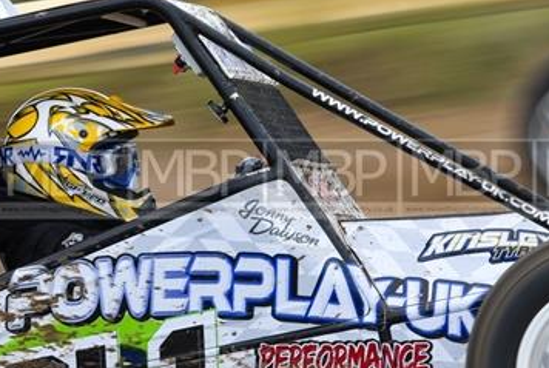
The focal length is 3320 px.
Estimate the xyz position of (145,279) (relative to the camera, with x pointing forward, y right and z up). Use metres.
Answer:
(9.34, -0.36, -0.27)

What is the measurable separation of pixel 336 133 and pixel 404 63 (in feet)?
3.26

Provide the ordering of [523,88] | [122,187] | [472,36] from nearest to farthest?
1. [122,187]
2. [523,88]
3. [472,36]

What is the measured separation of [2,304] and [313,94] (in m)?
1.10

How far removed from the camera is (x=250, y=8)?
71.2ft

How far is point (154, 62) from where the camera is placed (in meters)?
21.9

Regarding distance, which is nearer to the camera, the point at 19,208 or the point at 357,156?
the point at 19,208

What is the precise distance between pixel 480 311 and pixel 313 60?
13.0 m

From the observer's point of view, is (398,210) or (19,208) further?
(398,210)

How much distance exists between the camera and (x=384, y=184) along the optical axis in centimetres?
2029

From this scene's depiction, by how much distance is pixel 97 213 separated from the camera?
10.1 metres

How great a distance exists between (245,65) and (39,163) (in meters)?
0.73

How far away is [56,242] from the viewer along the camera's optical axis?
394 inches

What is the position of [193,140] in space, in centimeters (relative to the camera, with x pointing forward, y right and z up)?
(2148, -52, 28)

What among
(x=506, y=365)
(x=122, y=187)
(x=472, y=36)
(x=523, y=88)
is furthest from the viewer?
(x=472, y=36)

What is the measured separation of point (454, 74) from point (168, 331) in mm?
12595

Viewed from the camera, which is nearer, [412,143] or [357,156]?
[412,143]

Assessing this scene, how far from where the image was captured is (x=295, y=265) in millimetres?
9231

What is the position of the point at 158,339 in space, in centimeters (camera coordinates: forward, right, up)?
(931, -33, -44)

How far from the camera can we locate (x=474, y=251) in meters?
9.46

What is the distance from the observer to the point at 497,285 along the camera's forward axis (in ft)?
29.0

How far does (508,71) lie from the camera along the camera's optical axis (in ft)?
70.9

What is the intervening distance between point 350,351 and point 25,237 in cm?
145
